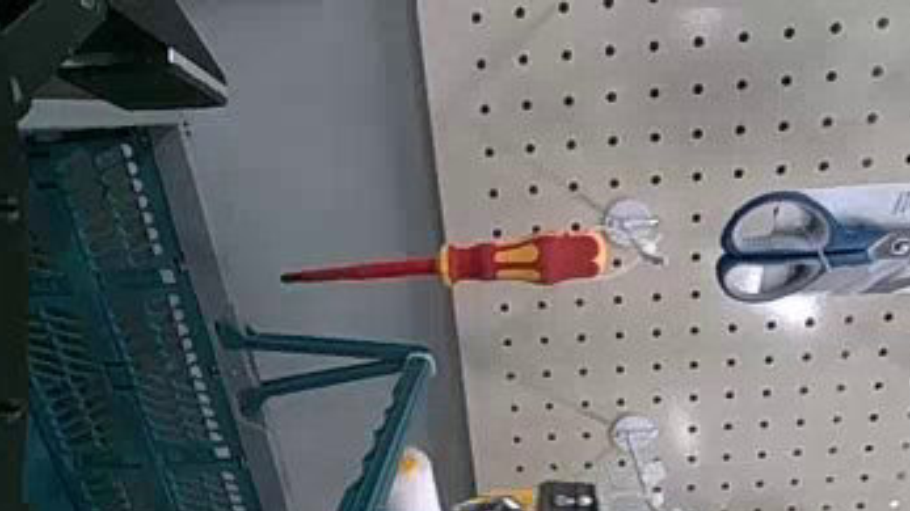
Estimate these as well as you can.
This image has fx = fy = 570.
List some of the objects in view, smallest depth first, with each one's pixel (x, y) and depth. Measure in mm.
red yellow screwdriver: [544, 258], 334 mm
metal pegboard hook: [630, 224], 412 mm
metal pegboard hook: [633, 433], 469 mm

